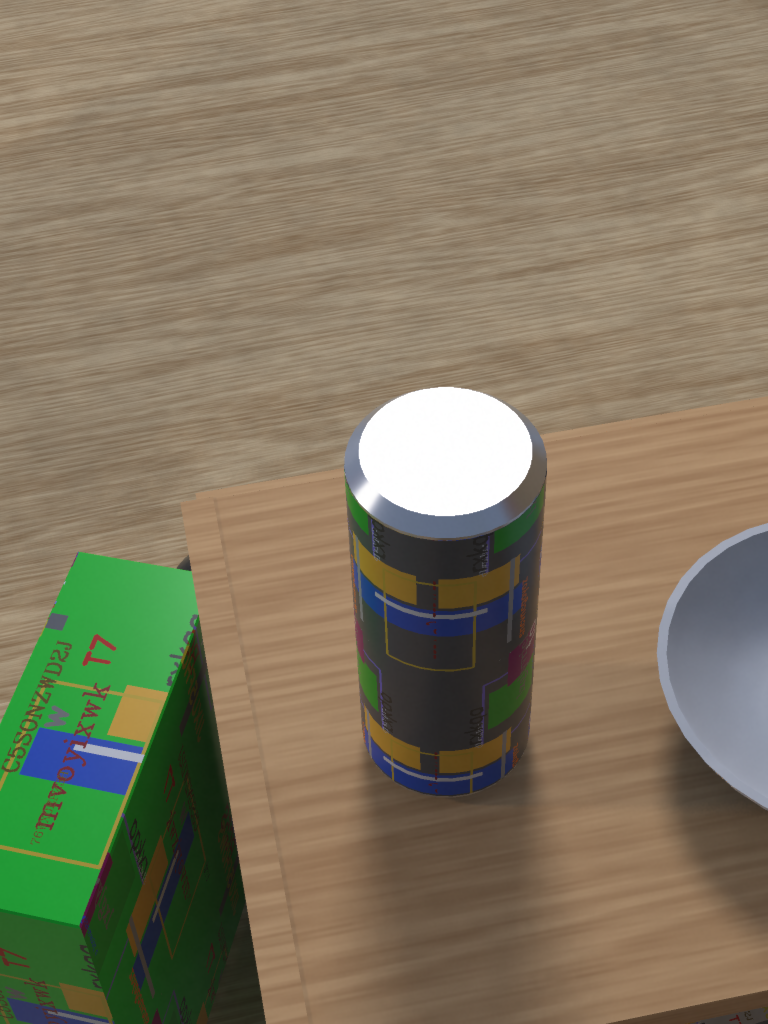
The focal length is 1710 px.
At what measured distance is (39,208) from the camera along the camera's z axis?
6.997 feet

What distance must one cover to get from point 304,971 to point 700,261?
5.412 feet

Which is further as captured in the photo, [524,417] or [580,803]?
[580,803]

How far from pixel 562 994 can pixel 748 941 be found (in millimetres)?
57

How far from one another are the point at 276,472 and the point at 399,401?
138.7cm

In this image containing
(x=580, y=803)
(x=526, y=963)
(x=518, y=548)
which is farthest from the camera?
(x=580, y=803)

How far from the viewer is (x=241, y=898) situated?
82.2cm

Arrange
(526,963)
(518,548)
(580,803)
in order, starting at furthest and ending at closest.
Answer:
(580,803), (526,963), (518,548)

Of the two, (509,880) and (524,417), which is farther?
(509,880)

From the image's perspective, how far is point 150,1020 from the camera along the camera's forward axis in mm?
693

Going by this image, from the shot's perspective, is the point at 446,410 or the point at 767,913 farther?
the point at 767,913

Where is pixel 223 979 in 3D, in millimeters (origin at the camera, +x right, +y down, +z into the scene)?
(-76, 221, 807)

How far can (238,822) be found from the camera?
0.526 m

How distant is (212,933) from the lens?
77.5 centimetres

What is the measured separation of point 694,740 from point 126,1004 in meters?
0.270

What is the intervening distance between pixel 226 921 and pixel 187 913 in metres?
0.078

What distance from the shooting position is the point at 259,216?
6.925ft

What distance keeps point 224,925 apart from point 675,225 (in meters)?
1.456

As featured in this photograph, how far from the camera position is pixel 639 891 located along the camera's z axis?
50.7cm

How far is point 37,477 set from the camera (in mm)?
1841

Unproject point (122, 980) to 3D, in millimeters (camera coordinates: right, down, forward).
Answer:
(-99, 177, 644)

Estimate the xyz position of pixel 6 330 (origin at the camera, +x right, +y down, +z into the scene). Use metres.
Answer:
(-0.440, -0.212, 1.991)

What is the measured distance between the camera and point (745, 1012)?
758 mm
